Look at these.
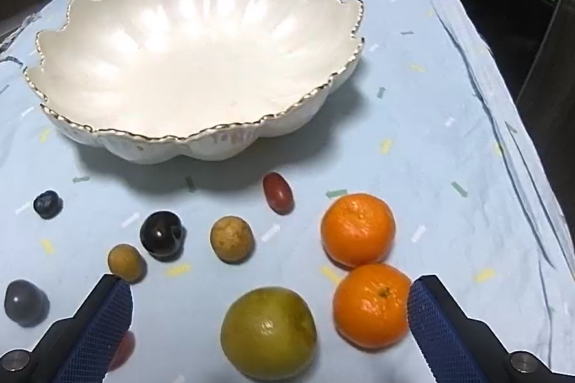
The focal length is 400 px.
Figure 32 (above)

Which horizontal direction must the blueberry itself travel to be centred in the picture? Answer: right
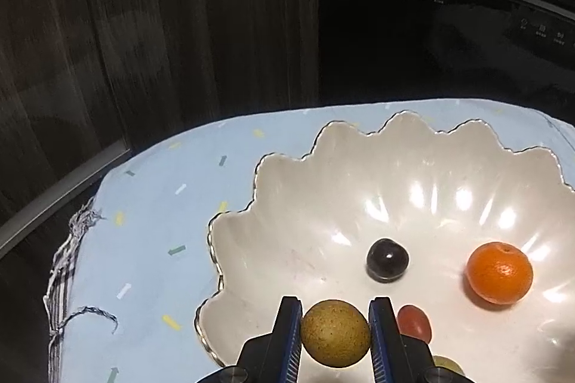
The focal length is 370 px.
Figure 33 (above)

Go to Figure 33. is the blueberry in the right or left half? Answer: right
